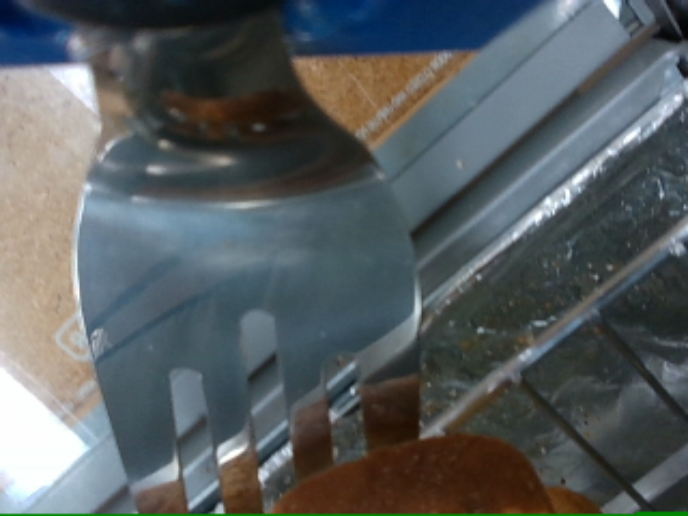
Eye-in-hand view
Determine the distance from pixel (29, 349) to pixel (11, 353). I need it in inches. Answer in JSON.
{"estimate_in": 0.3}

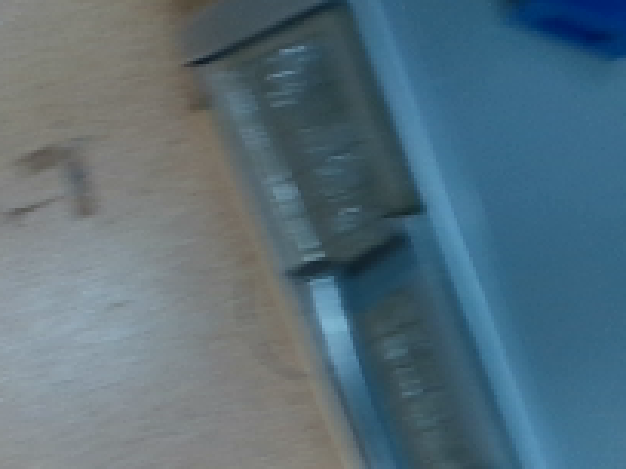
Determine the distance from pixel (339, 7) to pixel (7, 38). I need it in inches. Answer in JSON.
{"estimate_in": 10.4}

